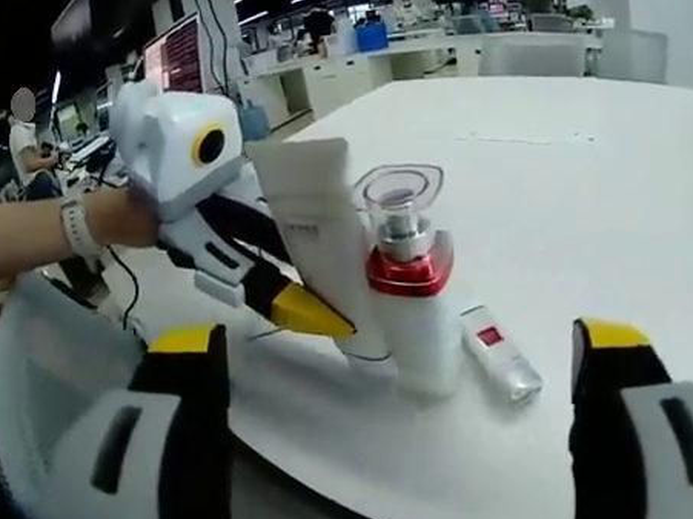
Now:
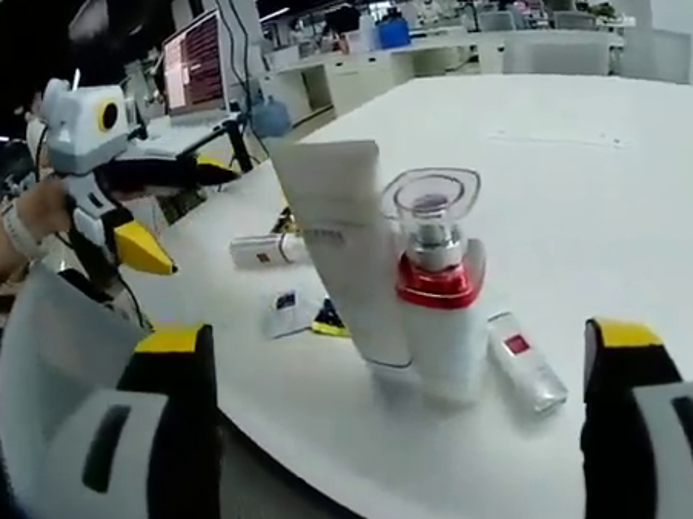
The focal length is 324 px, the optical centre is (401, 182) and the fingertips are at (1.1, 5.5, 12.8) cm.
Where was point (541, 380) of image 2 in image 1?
[514, 370]
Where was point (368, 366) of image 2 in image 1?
[347, 360]
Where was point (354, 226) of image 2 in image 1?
[327, 220]
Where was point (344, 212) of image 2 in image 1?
[318, 207]
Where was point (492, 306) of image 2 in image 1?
[465, 300]
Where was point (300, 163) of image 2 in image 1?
[276, 161]
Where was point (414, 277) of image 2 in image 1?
[384, 267]
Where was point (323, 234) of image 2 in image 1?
[299, 228]
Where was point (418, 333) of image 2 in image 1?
[392, 325]
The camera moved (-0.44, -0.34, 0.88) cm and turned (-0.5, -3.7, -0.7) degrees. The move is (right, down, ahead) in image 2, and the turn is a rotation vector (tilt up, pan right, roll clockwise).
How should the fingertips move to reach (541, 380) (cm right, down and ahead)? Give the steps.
In image 1: (514, 370)
Lens distortion: too large to triangulate
Estimated depth: about 15.9 cm
Right of the camera: about 8.7 cm
Down from the camera: about 12.3 cm
From the fingertips = (right, down, depth) - fingertips = (8.7, 12.3, 15.9) - (1.1, 5.5, 12.8) = (7.6, 6.8, 3.1) cm
Would closing now pinch that exact spot? no
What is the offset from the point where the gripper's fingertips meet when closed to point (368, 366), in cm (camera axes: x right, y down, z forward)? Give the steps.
In image 1: (347, 360)
Lens distortion: large, but it mostly cancels out here
Without the rotation = (347, 360) rotated by (0.5, 3.7, 0.7) degrees = (366, 354)
Parallax in y = 354 - 366 = -12 px
Pixels from centre = 354 - 182 = 172 px
Depth = (focal length * move down - pixels from centre * move ahead) / parallax = (324 * (-0.34) - 172 * 0.88) / (-12) = (-110.16 - 151.36) / (-12) = -261.52 / (-12) = 21.8 cm
Right of the camera: about -2.5 cm
Down from the camera: about 14.1 cm
From the fingertips = (right, down, depth) - fingertips = (-2.5, 14.1, 21.8) - (1.1, 5.5, 12.8) = (-3.6, 8.6, 9.0) cm
Would closing now pinch that exact spot? no
